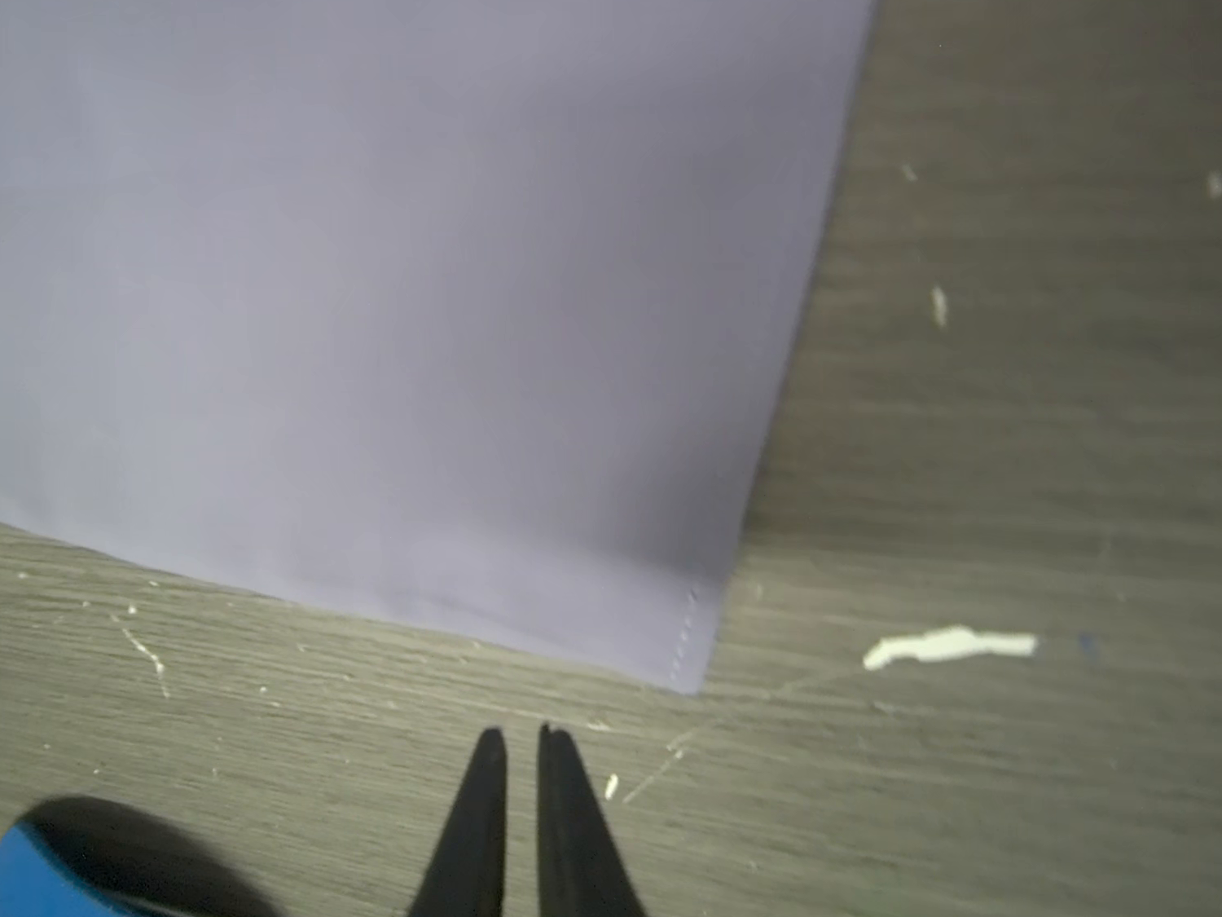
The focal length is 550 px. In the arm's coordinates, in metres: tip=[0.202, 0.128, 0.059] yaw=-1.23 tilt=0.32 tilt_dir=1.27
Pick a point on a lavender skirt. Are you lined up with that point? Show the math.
Lavender skirt: pixel (331, 288)
Going straight down, the gripper lands at: (573, 600)
Gap right in the image ≈ -0.057 m
Gap up in the image ≈ 0.072 m
Image right, in the arm's axes = (cos(yaw), sin(yaw)) = (cos(-1.23), sin(-1.23)) = (0.334, -0.942)
Image up, in the arm's axes = (-sin(yaw), cos(yaw)) = (0.942, 0.334)
Move = gap right × image right + gap up × image up = -0.057 × (0.334, -0.942) + 0.072 × (0.942, 0.334) = (0.049, 0.078) m
Target = tip + move = (0.202, 0.128) + (0.049, 0.078) = (0.251, 0.206) m
Length of the move = √(0.049² + 0.078²) = 0.092 m
Lined up (within 0.02 m)? 0.092 ≥ 0.02, so no
